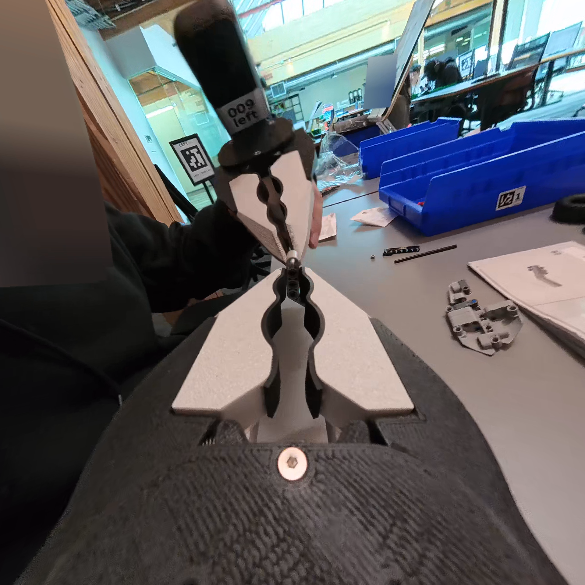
Calculate the distance from the small black lego beam @ (292,283) to the grey table @ (395,316). -> 20.4 cm
Please report the distance between the lens and the small black lego beam @ (292,283). -> 14.7 cm
Camera distance of the grey table @ (395,316)? -> 30.2 cm
